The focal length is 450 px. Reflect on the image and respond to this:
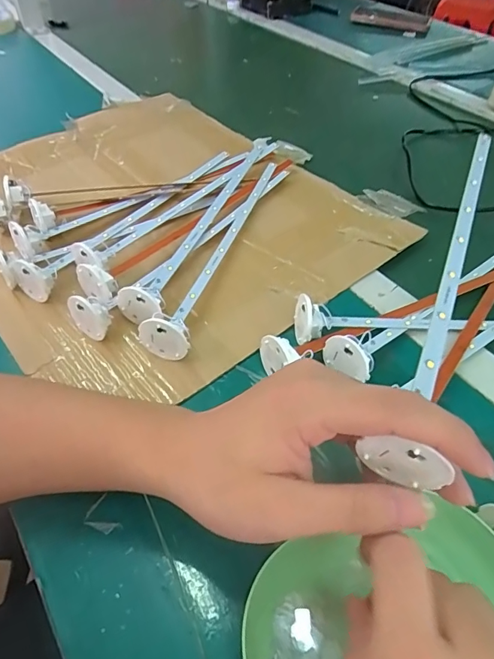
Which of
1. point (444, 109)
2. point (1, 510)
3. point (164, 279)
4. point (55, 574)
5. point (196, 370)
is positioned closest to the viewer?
point (55, 574)

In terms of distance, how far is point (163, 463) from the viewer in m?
0.20

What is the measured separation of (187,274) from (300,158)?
259 millimetres

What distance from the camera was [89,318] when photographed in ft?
1.12

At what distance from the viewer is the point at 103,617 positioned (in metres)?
0.23

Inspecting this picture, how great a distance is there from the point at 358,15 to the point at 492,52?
30.6cm

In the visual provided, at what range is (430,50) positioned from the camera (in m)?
0.88

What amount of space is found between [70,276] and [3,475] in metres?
0.20

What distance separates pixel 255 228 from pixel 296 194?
0.270 ft

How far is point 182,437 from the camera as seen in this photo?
0.21 m

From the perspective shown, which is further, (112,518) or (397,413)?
(112,518)

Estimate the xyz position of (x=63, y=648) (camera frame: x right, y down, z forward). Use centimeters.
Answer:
(-9.1, 15.8, 22.4)

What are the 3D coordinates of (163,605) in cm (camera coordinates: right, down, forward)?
(-4.4, 14.6, 23.8)

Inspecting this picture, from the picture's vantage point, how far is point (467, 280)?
16.19 inches

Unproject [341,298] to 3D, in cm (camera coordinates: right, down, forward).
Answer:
(8.2, -2.7, 39.1)

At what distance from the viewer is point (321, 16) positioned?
1.08 meters

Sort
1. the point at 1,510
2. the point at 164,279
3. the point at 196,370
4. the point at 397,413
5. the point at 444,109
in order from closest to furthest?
the point at 397,413 → the point at 196,370 → the point at 164,279 → the point at 1,510 → the point at 444,109

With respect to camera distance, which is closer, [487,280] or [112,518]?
[112,518]

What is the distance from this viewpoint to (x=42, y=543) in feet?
0.84

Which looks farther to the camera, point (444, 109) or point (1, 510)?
point (444, 109)

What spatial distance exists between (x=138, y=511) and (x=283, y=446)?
0.434ft

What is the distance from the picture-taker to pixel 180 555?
0.25m

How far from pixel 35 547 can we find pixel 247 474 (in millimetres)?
156
